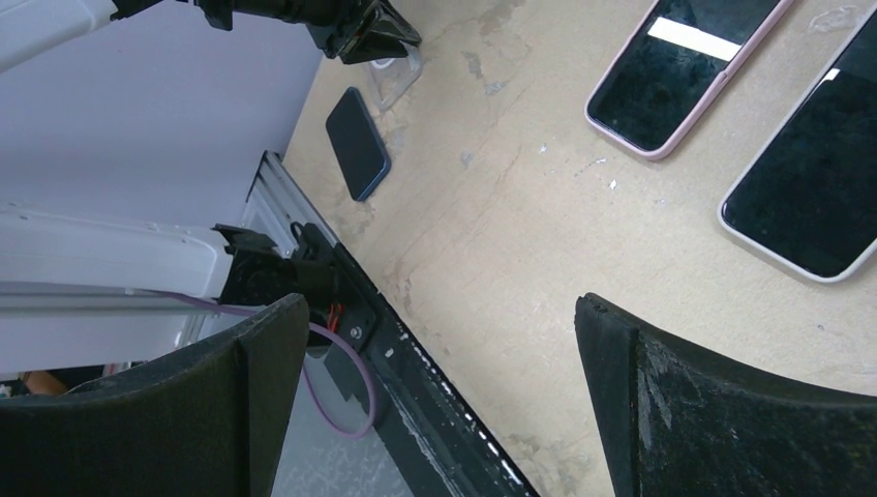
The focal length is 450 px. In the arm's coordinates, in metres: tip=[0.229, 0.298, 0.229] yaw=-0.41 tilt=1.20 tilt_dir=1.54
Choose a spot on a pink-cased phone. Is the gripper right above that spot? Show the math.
Pink-cased phone: pixel (640, 152)
Going straight down, the gripper lands at: (664, 313)
Error right in the picture ≈ -0.002 m
Error up in the picture ≈ 0.109 m
Picture right, in the arm's axes = (cos(yaw), sin(yaw)) = (cos(-0.41), sin(-0.41)) = (0.917, -0.399)
Picture up, in the arm's axes = (-sin(yaw), cos(yaw)) = (0.399, 0.917)
Move = error right × picture right + error up × picture up = -0.002 × (0.917, -0.399) + 0.109 × (0.399, 0.917) = (0.042, 0.101) m
Goal = tip + move = (0.229, 0.298) + (0.042, 0.101) = (0.271, 0.399) m
Length of the move = √(0.042² + 0.101²) = 0.109 m
Lined up (within 0.02 m)? 0.109 ≥ 0.02, so no
